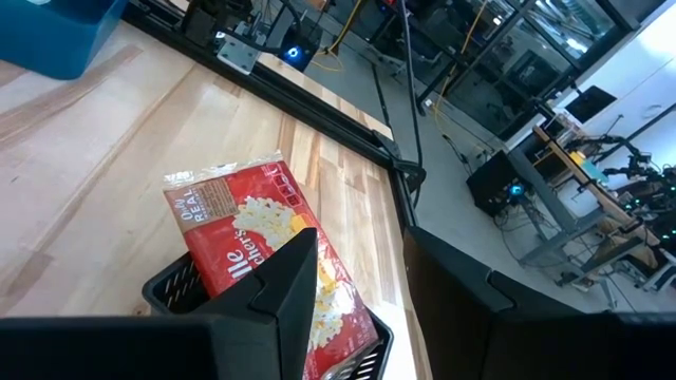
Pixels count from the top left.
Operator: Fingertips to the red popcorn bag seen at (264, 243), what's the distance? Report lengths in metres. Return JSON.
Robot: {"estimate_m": 0.142}
